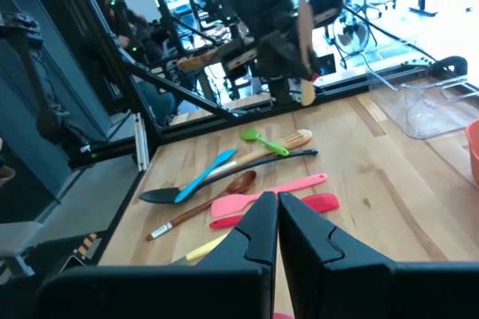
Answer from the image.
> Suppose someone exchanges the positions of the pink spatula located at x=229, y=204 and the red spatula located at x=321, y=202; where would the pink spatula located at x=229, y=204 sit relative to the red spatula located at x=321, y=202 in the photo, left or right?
Right.
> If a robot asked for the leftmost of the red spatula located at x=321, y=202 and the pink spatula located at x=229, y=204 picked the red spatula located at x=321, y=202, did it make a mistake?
Yes.
